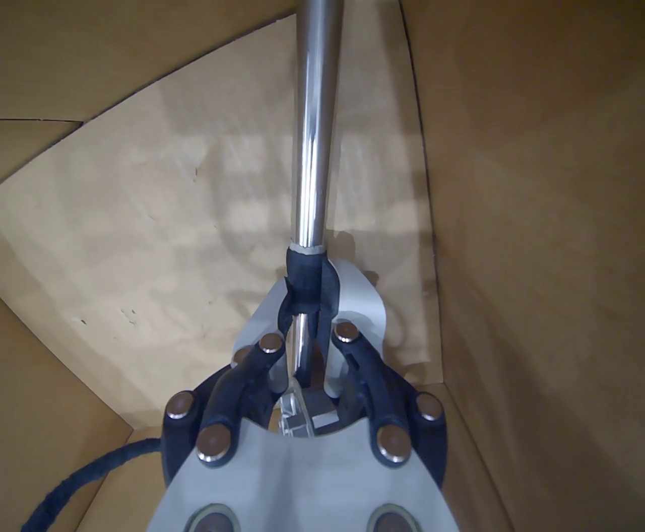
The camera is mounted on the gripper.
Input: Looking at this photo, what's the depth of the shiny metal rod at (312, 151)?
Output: 0.094 meters.
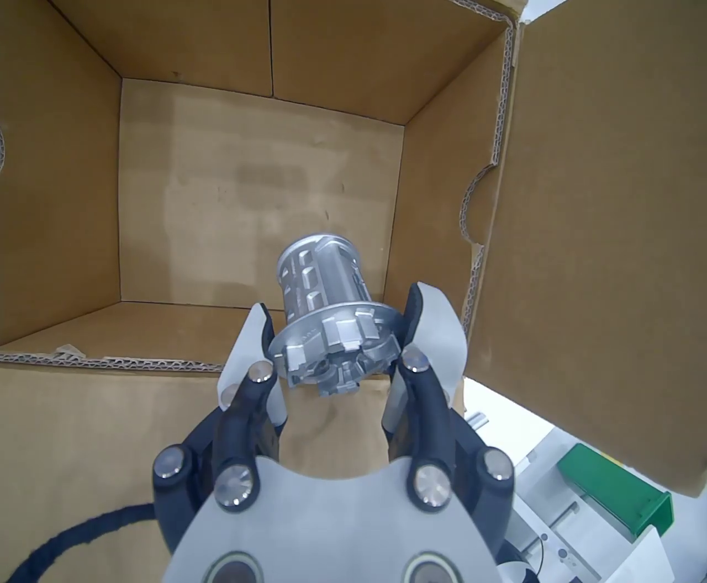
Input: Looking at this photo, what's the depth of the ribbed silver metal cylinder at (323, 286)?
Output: 0.117 meters.
